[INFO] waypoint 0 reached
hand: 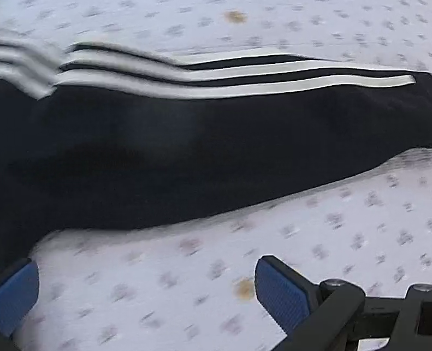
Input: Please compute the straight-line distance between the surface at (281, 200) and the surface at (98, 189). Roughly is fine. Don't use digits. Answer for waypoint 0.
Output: seven inches
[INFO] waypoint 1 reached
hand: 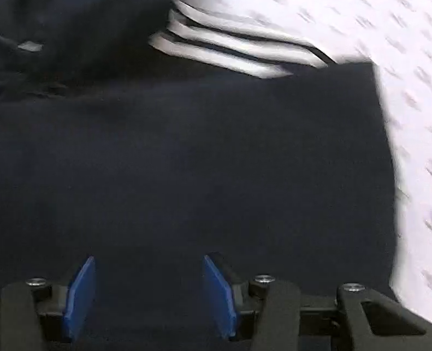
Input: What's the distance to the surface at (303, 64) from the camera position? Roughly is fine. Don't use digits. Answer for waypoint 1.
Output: twelve inches
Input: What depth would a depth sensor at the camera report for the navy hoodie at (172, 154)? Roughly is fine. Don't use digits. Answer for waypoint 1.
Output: ten inches
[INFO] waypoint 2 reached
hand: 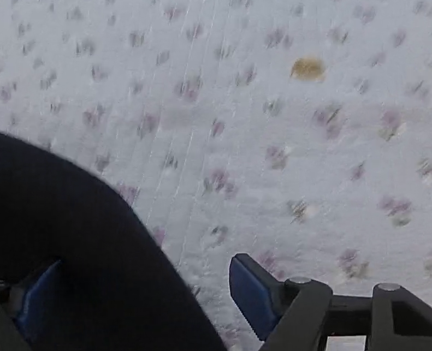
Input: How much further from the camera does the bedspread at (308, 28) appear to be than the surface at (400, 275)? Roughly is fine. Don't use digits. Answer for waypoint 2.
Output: three inches
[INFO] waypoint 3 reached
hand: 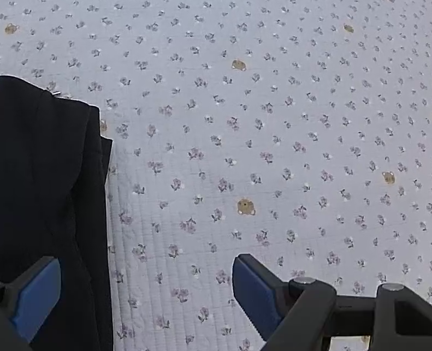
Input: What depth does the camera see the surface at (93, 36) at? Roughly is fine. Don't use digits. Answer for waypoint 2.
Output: eleven inches
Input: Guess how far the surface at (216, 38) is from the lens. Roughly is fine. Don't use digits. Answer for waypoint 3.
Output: twenty-four inches
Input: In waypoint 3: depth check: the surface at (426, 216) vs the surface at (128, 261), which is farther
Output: the surface at (426, 216)
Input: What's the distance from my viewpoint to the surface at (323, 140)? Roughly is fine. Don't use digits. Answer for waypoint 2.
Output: eight inches
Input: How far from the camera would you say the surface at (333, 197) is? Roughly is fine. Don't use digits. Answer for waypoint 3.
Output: twenty-one inches
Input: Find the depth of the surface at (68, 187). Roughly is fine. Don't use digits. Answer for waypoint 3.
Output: fifteen inches
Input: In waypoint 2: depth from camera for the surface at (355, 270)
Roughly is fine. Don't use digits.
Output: seven inches
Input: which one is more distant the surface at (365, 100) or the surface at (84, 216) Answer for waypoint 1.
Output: the surface at (365, 100)
